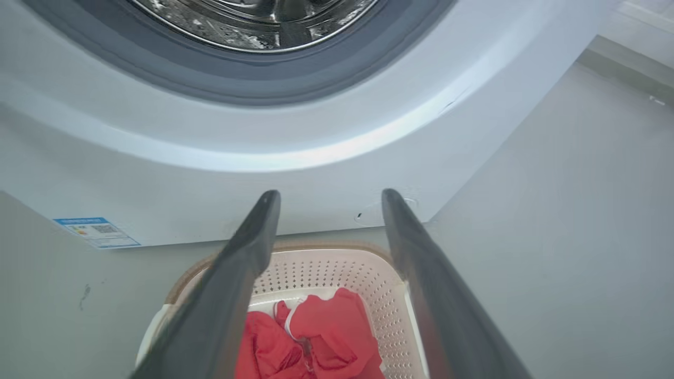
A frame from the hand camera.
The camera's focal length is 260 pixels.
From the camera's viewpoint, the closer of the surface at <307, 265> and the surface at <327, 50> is the surface at <327, 50>.
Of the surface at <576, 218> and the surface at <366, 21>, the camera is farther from the surface at <576, 218>.
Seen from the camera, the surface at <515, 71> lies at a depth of 24.0 cm.
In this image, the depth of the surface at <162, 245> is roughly 46.5 cm.
